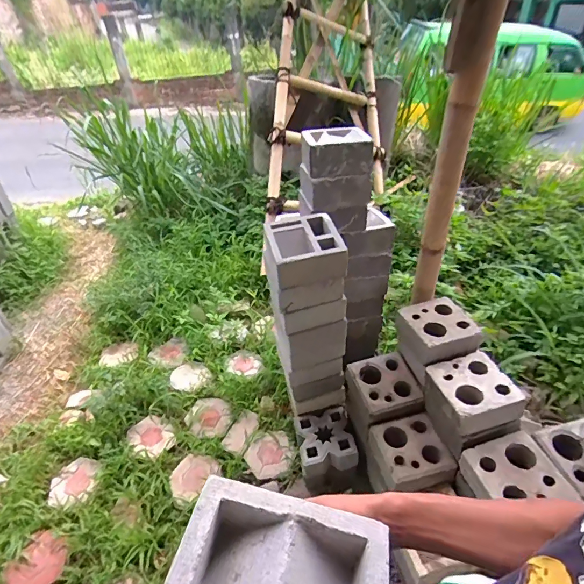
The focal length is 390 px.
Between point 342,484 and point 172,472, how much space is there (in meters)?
0.655

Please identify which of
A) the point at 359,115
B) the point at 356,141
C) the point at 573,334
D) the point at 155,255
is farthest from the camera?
the point at 359,115

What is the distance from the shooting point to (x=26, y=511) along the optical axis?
4.597 ft

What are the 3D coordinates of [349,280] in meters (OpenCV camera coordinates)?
(0.216, -0.044, 1.478)

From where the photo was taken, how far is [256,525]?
426 millimetres

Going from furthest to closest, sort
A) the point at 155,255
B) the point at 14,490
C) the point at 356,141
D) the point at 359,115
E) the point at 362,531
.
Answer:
1. the point at 359,115
2. the point at 155,255
3. the point at 14,490
4. the point at 356,141
5. the point at 362,531

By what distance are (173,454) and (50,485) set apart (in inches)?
18.19

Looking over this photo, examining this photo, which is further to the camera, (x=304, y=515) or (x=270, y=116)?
(x=270, y=116)

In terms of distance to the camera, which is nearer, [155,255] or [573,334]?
[573,334]

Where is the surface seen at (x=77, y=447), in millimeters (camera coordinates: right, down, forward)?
(-860, 623, 1571)

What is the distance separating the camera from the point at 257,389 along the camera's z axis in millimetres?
1806

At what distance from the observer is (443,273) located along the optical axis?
2.193 metres

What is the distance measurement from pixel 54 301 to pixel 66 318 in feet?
0.764

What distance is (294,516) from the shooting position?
411 millimetres

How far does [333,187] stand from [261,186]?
139.5 cm

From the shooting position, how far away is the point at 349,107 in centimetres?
239.5

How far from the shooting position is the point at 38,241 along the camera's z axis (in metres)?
2.480

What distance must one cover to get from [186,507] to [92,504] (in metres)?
0.346

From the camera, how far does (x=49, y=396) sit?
1.841 m

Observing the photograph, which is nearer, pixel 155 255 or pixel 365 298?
pixel 365 298

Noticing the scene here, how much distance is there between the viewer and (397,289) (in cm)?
209.0

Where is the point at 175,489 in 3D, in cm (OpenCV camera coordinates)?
(-43.6, 74.1, 146.7)

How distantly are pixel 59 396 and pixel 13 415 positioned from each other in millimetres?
194
